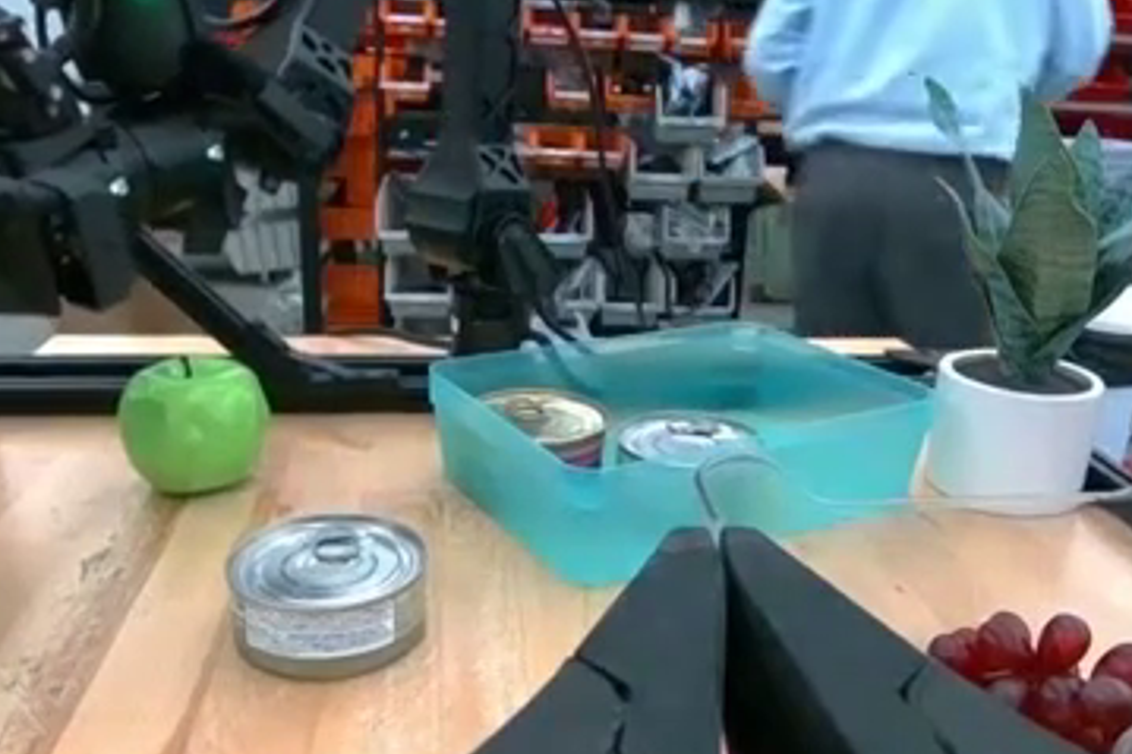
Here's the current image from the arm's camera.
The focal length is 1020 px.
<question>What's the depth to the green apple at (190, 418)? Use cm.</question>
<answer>approximately 54.8 centimeters</answer>
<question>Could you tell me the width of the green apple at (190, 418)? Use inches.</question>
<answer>approximately 3.0 inches</answer>
